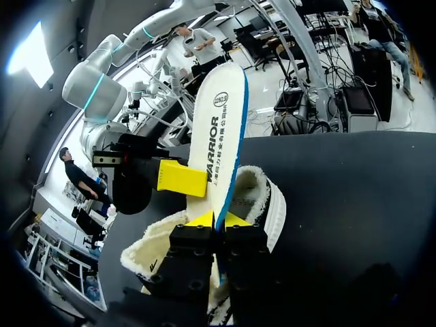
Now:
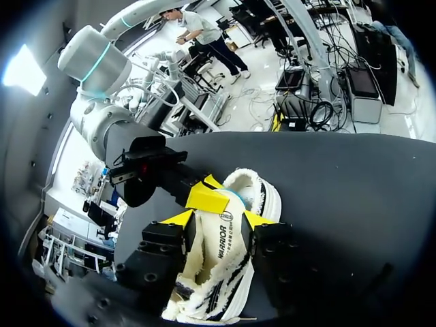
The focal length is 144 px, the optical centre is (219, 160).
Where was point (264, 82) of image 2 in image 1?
[263, 105]
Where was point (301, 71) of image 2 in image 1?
[299, 92]
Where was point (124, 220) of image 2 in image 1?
[112, 229]
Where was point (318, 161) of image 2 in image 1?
[324, 157]
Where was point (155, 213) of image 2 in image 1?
[145, 220]
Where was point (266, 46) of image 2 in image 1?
[266, 69]
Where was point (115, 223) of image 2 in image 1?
[103, 232]
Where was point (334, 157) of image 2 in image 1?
[339, 153]
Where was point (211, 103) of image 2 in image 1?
hidden
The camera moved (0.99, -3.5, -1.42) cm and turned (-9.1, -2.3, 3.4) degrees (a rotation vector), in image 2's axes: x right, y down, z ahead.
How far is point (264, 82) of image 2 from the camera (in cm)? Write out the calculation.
Same point in image 1: (263, 105)
Lens distortion: too large to triangulate
Estimated depth ≈ 164.1 cm
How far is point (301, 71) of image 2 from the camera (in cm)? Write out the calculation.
Same point in image 1: (299, 92)
Lens distortion: too large to triangulate
Estimated depth ≈ 79.1 cm
